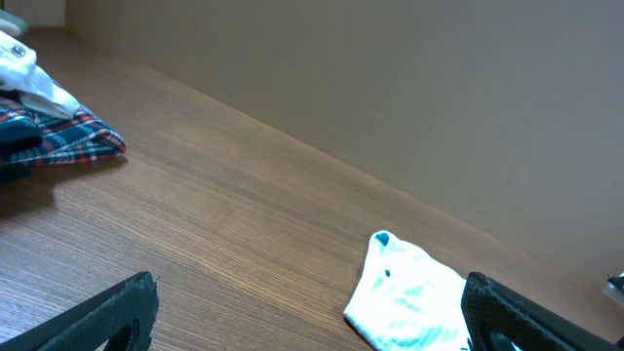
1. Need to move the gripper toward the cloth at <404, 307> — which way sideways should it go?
right
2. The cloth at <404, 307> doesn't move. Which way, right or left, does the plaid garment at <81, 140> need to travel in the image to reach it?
right
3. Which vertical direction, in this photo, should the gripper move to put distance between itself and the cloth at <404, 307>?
up
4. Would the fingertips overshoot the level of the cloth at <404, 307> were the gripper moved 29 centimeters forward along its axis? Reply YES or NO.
YES
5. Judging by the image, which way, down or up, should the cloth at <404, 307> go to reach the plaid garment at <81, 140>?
up
